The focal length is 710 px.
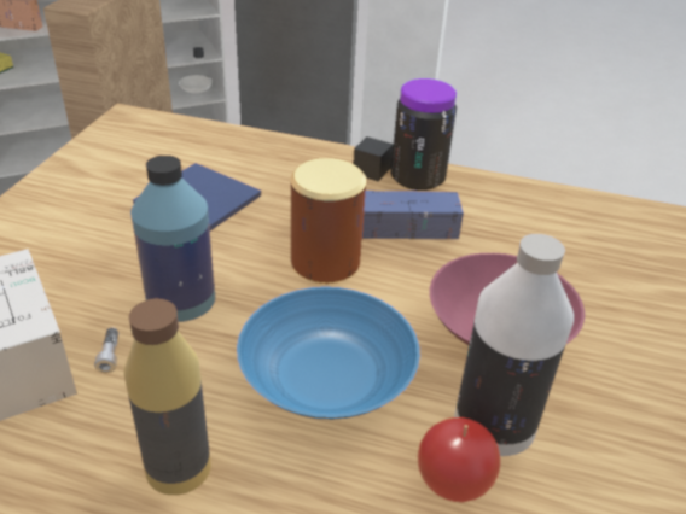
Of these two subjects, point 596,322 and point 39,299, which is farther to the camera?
point 596,322

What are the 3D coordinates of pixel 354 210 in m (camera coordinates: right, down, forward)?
(0.011, -0.045, 0.690)

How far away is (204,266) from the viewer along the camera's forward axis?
0.66m

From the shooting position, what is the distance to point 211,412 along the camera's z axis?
1.964 ft

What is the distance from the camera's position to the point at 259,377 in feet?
1.99

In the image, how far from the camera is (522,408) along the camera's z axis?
1.772ft

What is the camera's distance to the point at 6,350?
54.6cm

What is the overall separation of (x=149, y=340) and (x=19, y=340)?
0.17m

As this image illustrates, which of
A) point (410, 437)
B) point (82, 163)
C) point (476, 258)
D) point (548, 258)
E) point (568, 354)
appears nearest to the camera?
point (548, 258)

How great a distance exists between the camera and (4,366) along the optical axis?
553 mm

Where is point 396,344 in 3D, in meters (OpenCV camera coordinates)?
(0.048, 0.079, 0.643)

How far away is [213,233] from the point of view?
2.621 ft

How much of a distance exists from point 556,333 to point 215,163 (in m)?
0.55

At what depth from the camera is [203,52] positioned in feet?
7.70

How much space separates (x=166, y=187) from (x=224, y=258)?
0.535 ft

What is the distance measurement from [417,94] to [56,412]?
0.51 m

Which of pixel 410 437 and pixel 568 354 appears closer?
pixel 410 437
